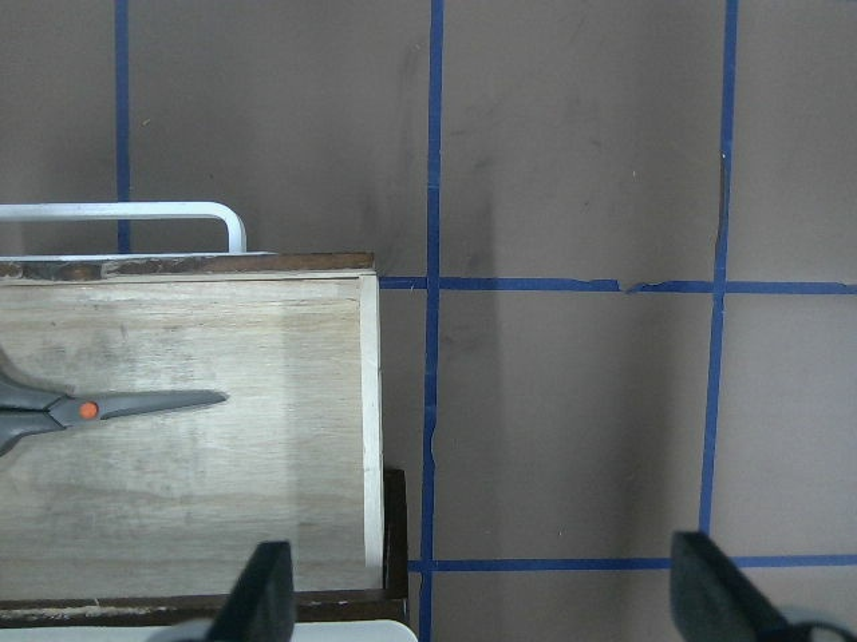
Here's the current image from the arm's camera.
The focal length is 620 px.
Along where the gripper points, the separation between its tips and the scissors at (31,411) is twenty-two centimetres.
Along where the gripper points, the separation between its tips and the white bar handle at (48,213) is twenty centimetres.
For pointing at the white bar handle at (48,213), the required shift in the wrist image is up.
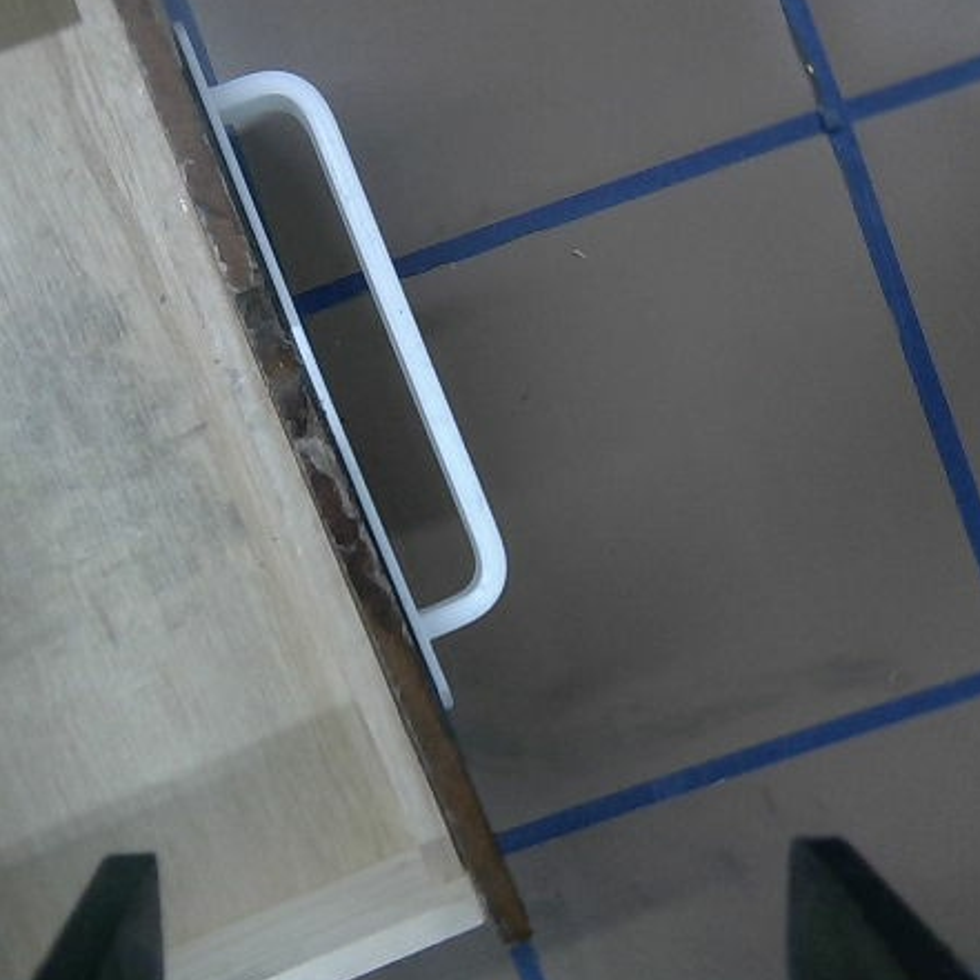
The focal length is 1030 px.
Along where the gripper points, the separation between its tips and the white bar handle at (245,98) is fifteen centimetres.
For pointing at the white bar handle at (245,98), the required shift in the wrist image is up.
